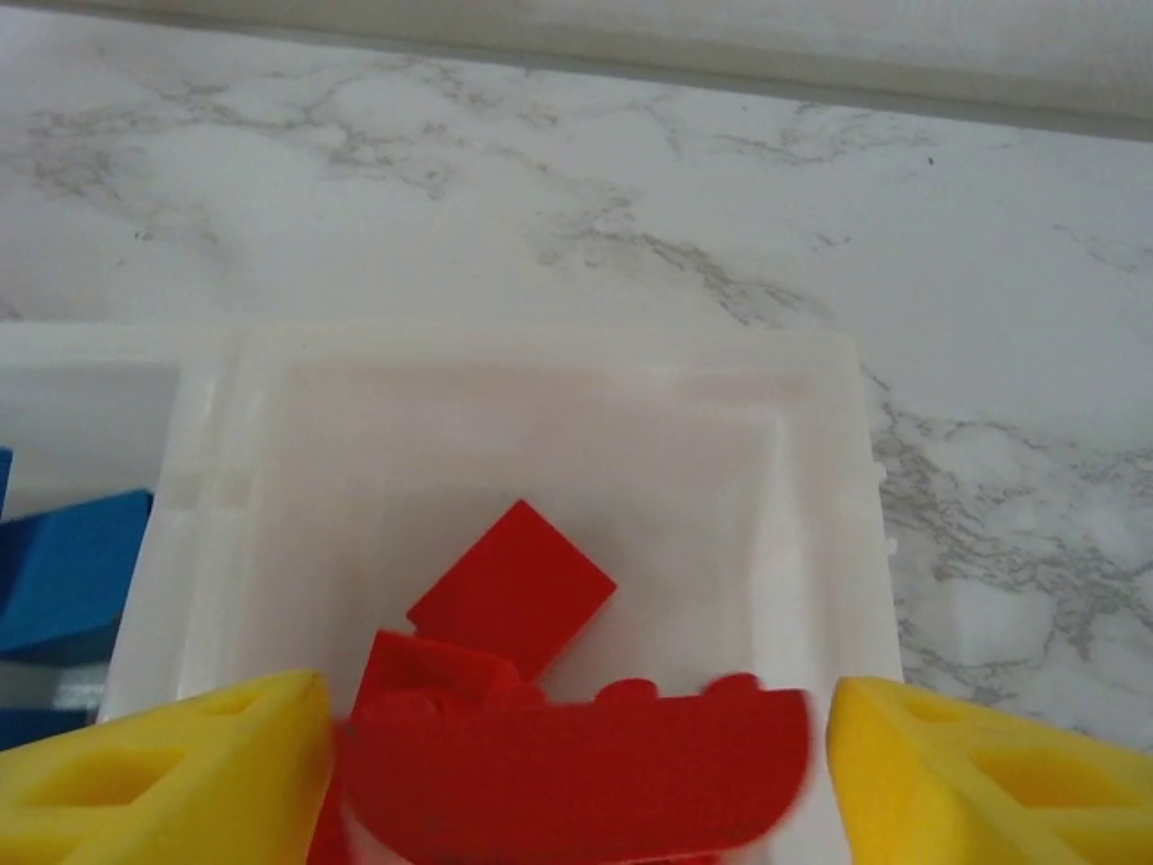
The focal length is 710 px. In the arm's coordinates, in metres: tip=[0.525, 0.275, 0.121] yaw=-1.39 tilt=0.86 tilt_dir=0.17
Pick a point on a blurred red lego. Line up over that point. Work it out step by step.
Blurred red lego: pixel (577, 757)
Where the gripper would land: (580, 712)
Error right in the image ≈ 0.000 m
Error up in the image ≈ -0.006 m
Image right, in the arm's axes = (cos(yaw), sin(yaw)) = (cos(-1.39), sin(-1.39)) = (0.180, -0.984)
Image up, in the arm's axes = (-sin(yaw), cos(yaw)) = (0.984, 0.180)
Move = error right * image right + error up * image up = 0.000 * (0.180, -0.984) + (-0.006) * (0.984, 0.180) = (-0.006, -0.001) m
Target = tip + move = (0.525, 0.275) + (-0.006, -0.001) = (0.519, 0.274) m
Distance to move = sqrt((-0.006)^2 + (-0.001)^2) = 0.006 m
Lined up to begin with (within 0.02 m)? 0.006 < 0.02, so yes
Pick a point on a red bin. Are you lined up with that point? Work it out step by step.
Red bin: pixel (541, 352)
Where the gripper would land: (580, 712)
Error right in the image ≈ -0.008 m
Error up in the image ≈ 0.068 m
Image right, in the arm's axes = (cos(yaw), sin(yaw)) = (cos(-1.39), sin(-1.39)) = (0.180, -0.984)
Image up, in the arm's axes = (-sin(yaw), cos(yaw)) = (0.984, 0.180)
Move = error right * image right + error up * image up = -0.008 * (0.180, -0.984) + 0.068 * (0.984, 0.180) = (0.065, 0.020) m
Target = tip + move = (0.525, 0.275) + (0.065, 0.020) = (0.590, 0.295) m
Distance to move = sqrt(0.065^2 + 0.020^2) = 0.068 m
Lined up (within 0.02 m)? 0.068 >= 0.02, so no
